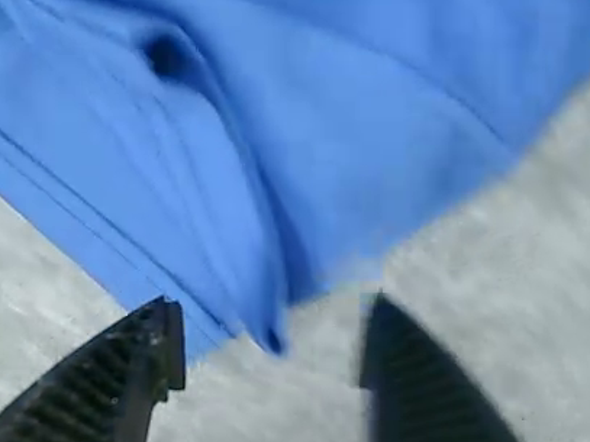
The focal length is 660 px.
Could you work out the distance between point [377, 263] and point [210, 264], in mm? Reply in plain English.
It's about 48 mm.
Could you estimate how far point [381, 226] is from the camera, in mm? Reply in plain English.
Depth: 184 mm.
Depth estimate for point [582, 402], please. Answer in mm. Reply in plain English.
Maybe 219 mm.
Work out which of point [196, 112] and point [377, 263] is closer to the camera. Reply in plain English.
Point [196, 112] is closest.
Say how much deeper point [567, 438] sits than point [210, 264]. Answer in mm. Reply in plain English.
My estimate is 43 mm.
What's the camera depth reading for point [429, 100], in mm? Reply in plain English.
It's roughly 162 mm from the lens.
